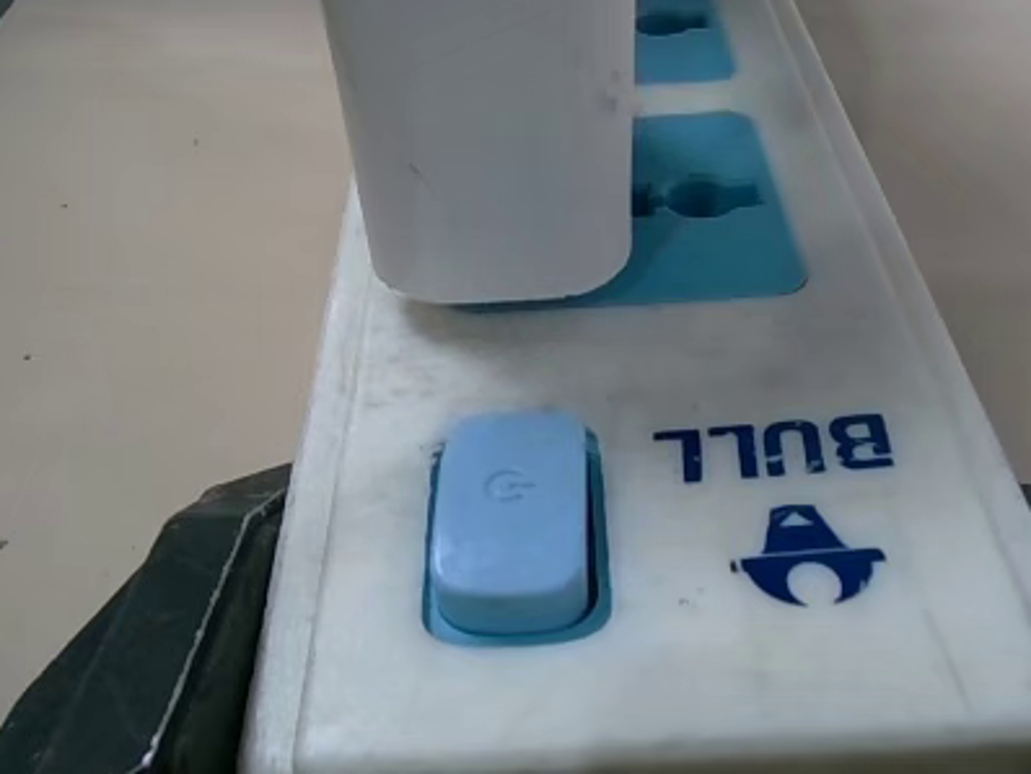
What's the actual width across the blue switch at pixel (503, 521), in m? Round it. 0.01
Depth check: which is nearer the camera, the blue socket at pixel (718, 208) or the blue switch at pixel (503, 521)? blue switch
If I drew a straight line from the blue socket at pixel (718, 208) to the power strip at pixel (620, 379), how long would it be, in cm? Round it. 3
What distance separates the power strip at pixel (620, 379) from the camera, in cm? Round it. 8
